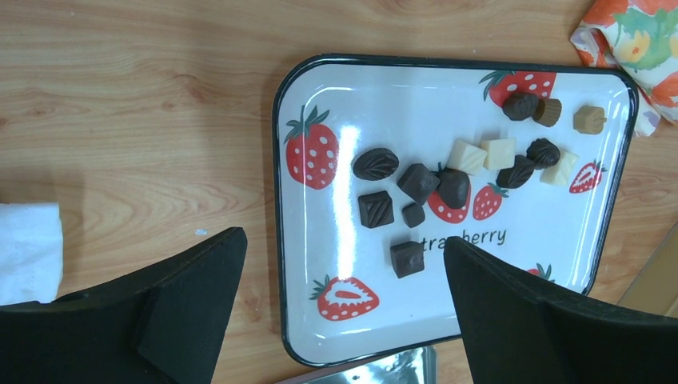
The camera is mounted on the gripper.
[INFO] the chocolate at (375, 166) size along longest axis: 3.6 cm.
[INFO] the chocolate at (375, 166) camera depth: 27.2 cm.
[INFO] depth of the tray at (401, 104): 27.6 cm.
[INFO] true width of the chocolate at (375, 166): 2.4 cm.
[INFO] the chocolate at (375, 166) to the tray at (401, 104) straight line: 5.4 cm.
